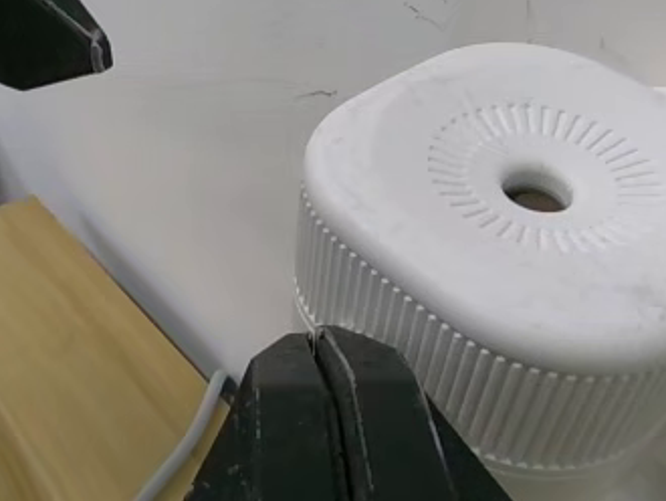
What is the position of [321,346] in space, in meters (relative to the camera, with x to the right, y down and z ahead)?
(-0.001, 0.011, 0.089)

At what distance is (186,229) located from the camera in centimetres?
44.1

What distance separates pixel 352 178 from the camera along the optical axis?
10.1 cm

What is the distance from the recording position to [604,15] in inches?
5.92

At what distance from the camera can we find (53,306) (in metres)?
0.50

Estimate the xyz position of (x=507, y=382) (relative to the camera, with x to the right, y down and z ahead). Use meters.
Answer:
(0.020, 0.015, 0.091)

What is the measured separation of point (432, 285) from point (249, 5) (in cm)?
23.1

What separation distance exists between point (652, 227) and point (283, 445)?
6.1 cm

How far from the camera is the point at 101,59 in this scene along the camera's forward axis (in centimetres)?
14.1

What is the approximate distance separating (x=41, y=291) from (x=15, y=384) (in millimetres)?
94

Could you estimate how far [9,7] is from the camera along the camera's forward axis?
0.487 feet

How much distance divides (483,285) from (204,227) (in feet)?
1.10

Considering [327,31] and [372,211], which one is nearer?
[372,211]

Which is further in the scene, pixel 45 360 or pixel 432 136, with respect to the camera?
pixel 45 360

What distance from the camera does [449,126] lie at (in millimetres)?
111

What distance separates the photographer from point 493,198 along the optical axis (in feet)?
0.34

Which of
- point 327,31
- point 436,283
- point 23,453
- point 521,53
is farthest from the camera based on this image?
point 23,453

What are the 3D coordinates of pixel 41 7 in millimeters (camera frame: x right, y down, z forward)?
(-54, -45, 143)

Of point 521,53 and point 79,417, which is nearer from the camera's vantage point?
point 521,53

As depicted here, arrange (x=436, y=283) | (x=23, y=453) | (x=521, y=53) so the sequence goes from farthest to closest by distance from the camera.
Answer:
(x=23, y=453)
(x=521, y=53)
(x=436, y=283)

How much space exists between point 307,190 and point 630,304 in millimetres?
41

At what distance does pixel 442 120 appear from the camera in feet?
0.37
